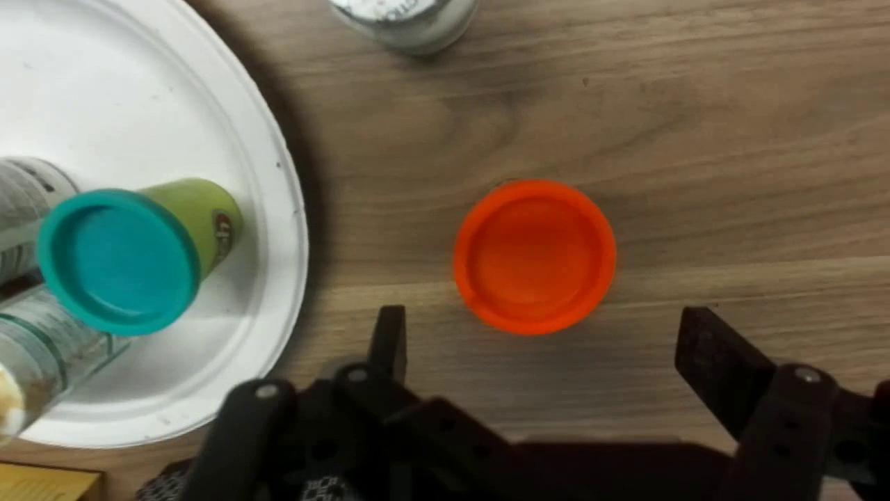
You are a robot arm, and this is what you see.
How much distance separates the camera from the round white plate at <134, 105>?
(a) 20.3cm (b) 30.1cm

(a) 20.3cm

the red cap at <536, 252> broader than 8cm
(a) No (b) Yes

(a) No

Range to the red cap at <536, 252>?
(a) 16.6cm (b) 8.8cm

(a) 16.6cm

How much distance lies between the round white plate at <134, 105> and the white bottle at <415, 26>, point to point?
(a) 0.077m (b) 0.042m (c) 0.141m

(c) 0.141m

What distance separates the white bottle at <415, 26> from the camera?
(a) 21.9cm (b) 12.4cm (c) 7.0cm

(b) 12.4cm

